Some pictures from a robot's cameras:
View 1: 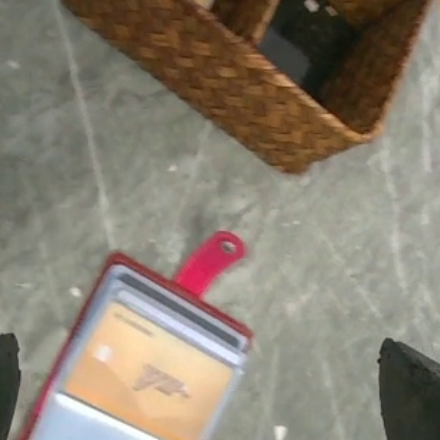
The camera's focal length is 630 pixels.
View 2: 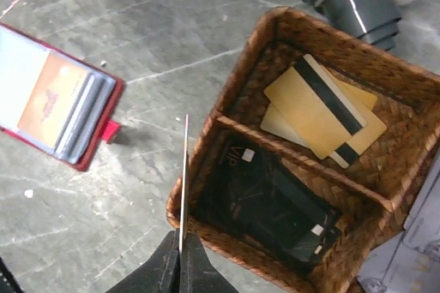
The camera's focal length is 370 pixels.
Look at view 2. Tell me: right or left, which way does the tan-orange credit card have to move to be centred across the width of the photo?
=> right
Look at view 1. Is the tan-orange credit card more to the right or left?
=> left
